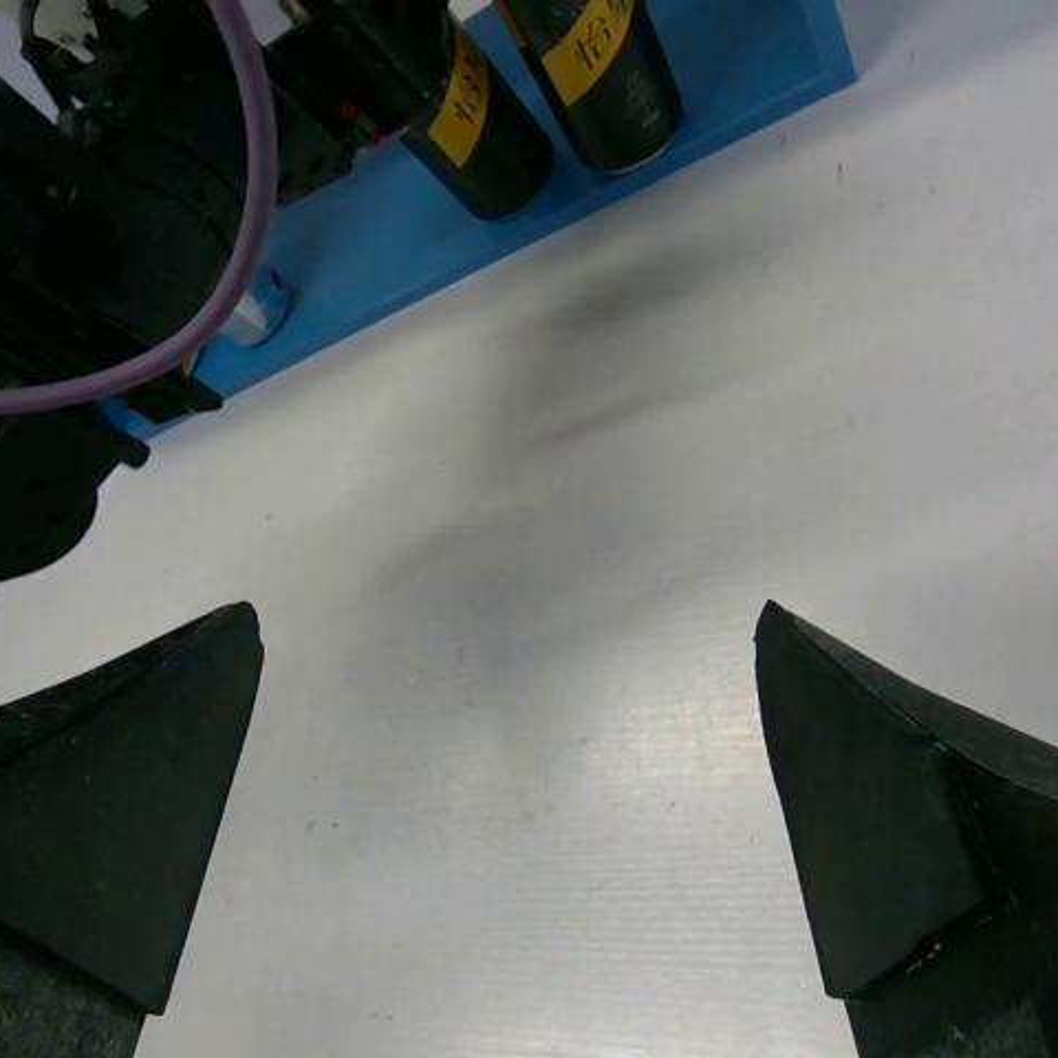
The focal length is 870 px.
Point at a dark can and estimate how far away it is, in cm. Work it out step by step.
Location: (596, 60)
Edges: (546, 94), (658, 38)
Size in the image = √((658 − 546)² + (94 − 38)²) = 125 px
Real size ≈ 5.4 cm
Distance from the camera = focal length × real size ÷ size in the image = 870 × 5.4 ÷ 125 = 37.6 cm
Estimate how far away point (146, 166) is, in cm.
26.6
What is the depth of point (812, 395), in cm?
34.4
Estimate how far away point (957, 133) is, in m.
0.350
